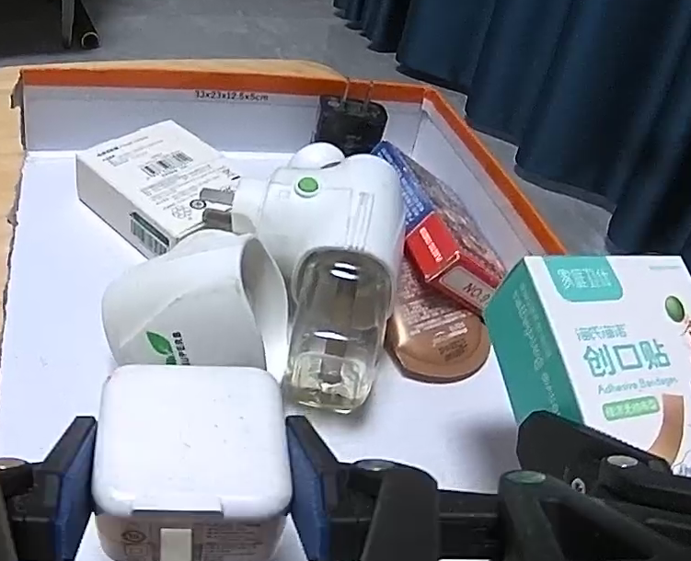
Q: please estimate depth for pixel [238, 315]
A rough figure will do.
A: Roughly 8 inches.
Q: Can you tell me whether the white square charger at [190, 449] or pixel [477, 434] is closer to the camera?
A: The white square charger at [190, 449].
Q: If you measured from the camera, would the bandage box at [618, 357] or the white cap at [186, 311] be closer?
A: The bandage box.
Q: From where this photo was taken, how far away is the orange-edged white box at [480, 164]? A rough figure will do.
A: Roughly 13 inches.
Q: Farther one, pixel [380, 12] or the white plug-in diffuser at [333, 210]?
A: Pixel [380, 12].
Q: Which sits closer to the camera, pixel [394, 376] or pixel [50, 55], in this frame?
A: Pixel [394, 376].
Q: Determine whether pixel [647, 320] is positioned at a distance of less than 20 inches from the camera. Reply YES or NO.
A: YES.
